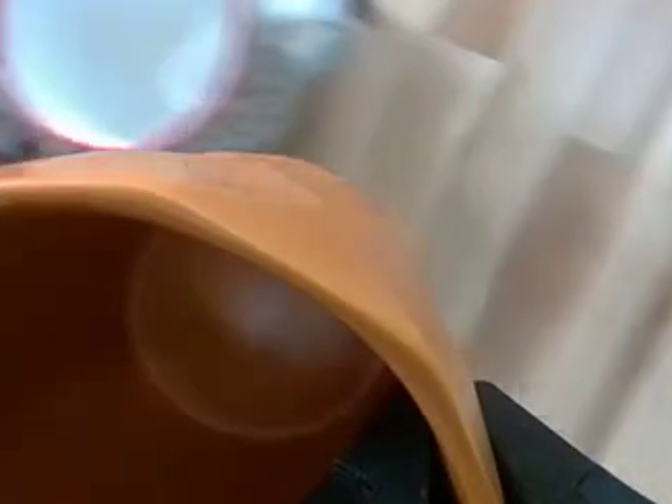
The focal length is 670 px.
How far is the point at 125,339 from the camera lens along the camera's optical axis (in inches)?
6.02

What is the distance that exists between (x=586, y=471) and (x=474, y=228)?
0.273m

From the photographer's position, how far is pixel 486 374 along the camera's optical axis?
1.101 feet

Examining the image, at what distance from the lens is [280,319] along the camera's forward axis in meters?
0.148

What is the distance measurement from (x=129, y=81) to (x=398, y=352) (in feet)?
0.569

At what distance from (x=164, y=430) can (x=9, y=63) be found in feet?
0.460

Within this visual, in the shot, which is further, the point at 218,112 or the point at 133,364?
the point at 218,112

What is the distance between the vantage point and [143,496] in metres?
0.138

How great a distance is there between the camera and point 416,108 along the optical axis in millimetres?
344

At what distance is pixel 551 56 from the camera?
12.93 inches

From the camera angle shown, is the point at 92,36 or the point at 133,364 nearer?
the point at 133,364

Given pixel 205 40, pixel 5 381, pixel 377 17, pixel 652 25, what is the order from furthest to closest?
pixel 377 17, pixel 652 25, pixel 205 40, pixel 5 381

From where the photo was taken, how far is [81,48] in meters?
0.219

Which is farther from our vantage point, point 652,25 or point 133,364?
point 652,25

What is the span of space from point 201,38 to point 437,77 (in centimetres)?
16.3

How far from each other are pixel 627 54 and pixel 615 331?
0.444 feet

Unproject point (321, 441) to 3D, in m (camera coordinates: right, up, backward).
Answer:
(-0.003, -0.042, -0.147)

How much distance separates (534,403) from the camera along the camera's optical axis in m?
0.330

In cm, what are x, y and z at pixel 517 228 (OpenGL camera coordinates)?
(9.2, 1.2, -33.2)

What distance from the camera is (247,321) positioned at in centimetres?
15.0

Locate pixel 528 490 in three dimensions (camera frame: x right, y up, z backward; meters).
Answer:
(0.020, -0.025, -0.067)

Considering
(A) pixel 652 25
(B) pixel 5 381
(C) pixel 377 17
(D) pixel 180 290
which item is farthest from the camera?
(C) pixel 377 17

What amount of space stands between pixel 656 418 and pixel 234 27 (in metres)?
0.264
